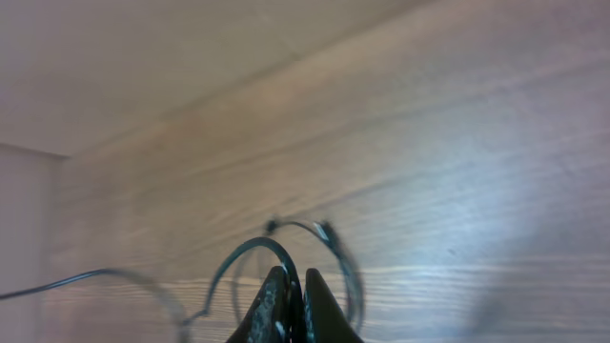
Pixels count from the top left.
(1) Which would the camera see as farther away: the spot at pixel (141, 100) or the spot at pixel (577, 324)?
Solution: the spot at pixel (141, 100)
(2) distance the spot at pixel (152, 267) and the spot at pixel (592, 85)
Solution: about 774 millimetres
(3) I'm trying to figure out if the spot at pixel (117, 316) or the spot at pixel (343, 318) is closer to the camera. Which?
Solution: the spot at pixel (343, 318)
(4) Identify the one closer to the camera: the spot at pixel (592, 85) or the spot at pixel (152, 267).
Solution: the spot at pixel (592, 85)
(5) Please determine how far apart the spot at pixel (141, 100) and the spot at pixel (117, 316) are.
Solution: about 478 millimetres
(6) Can you measure the spot at pixel (585, 304) to the spot at pixel (343, 318)?
Solution: about 391 millimetres
